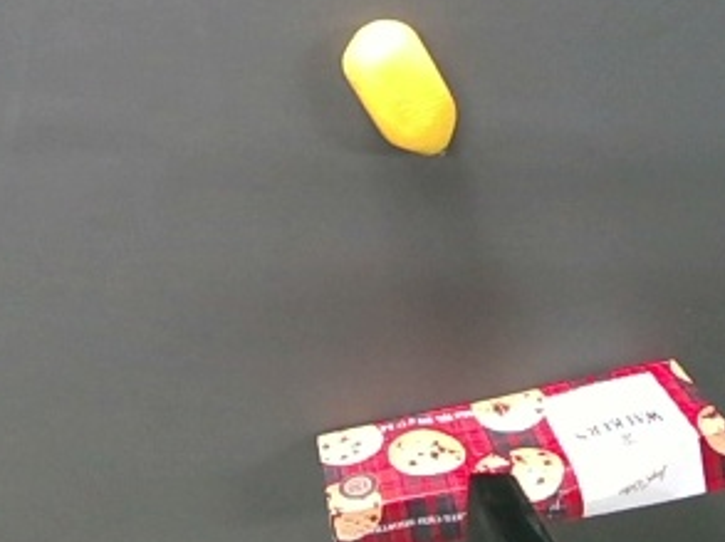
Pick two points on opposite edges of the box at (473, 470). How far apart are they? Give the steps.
Physical size ≈ 23.1 cm
Edges: (328, 502), (720, 418)
Apparent size = √((720 − 328)² + (502 − 418)²) = 401 px
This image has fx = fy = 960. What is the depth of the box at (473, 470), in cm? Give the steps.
Depth = focal length × physical size / apparent size = 960 × 23.1 / 401 = 55.3 cm
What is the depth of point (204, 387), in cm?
62.4
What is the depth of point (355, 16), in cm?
57.1
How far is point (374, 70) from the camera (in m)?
0.527
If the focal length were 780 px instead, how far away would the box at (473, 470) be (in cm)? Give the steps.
Depth = focal length × physical size / apparent size = 780 × 23.1 / 401 = 44.9 cm
